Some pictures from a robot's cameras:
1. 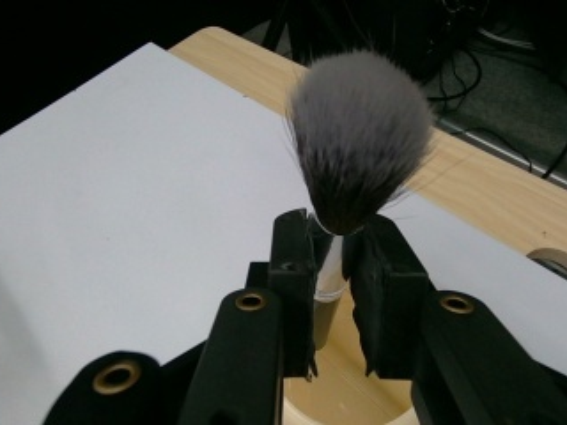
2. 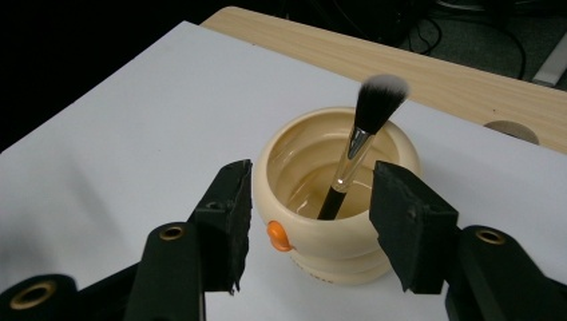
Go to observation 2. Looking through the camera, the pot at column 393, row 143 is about 17.2 centimetres away.
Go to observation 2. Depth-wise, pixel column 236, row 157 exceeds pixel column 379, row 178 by 23.4 centimetres.
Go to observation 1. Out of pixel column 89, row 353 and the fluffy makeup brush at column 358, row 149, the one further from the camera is pixel column 89, row 353.
